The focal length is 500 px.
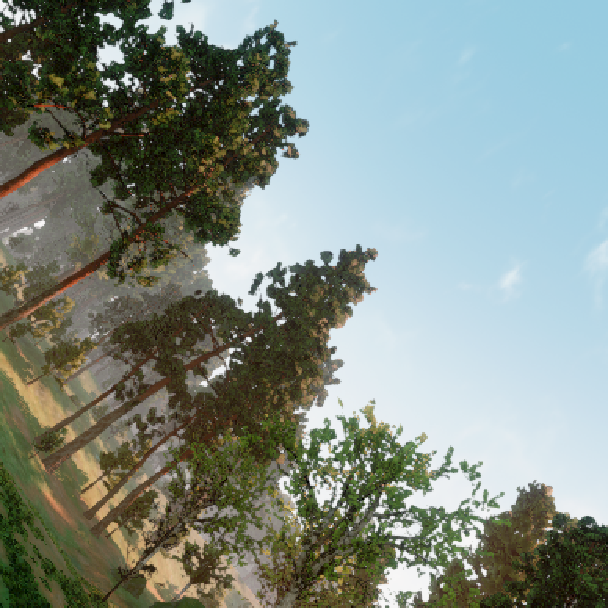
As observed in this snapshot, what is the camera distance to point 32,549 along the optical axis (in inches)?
888

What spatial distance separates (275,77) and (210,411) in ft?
103

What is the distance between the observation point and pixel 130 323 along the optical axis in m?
50.8

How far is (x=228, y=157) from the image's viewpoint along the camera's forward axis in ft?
154

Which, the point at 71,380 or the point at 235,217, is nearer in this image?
the point at 235,217

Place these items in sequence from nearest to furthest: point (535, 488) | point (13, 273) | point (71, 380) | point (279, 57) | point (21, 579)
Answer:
1. point (21, 579)
2. point (279, 57)
3. point (13, 273)
4. point (535, 488)
5. point (71, 380)

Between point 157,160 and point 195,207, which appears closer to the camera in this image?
point 157,160

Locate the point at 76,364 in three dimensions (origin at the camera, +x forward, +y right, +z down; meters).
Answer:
(57.83, -27.74, 7.18)

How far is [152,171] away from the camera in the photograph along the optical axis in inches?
1570

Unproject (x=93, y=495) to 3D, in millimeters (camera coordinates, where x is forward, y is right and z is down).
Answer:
(55015, -24153, 21645)

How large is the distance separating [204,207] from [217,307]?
17966mm

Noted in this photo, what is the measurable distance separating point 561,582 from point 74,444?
39700 millimetres

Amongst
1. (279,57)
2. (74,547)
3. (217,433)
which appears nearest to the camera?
(74,547)

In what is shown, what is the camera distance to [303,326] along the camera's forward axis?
59.7 metres

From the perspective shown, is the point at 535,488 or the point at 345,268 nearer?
the point at 345,268

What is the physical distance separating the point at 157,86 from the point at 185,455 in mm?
33860

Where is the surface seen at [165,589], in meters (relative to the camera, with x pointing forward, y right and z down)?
(65.97, -18.82, 37.82)

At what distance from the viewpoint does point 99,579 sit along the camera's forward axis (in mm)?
34791

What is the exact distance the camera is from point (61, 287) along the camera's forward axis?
122 feet

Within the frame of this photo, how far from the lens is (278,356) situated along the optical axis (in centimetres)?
5144

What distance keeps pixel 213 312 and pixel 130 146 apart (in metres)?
24.2

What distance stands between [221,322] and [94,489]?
24929 millimetres

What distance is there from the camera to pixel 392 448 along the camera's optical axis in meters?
38.7
